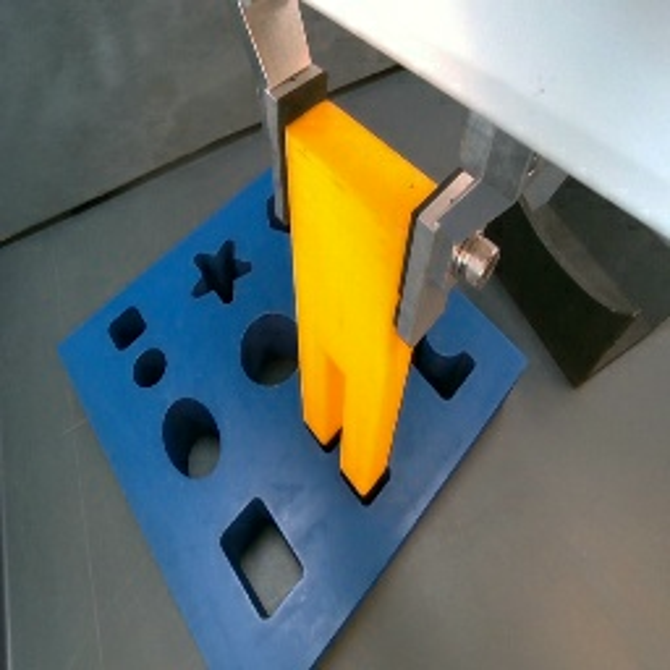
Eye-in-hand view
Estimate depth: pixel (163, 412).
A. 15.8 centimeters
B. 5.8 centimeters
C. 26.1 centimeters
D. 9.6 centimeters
C. 26.1 centimeters
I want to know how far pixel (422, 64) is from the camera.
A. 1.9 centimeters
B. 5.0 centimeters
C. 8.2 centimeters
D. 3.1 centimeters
C. 8.2 centimeters
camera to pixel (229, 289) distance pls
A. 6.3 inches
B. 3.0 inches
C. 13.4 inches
C. 13.4 inches
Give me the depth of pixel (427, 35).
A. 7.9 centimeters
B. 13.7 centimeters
A. 7.9 centimeters
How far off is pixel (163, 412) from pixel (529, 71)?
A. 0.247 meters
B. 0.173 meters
A. 0.247 meters
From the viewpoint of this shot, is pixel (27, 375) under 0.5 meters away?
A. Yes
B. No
A. Yes
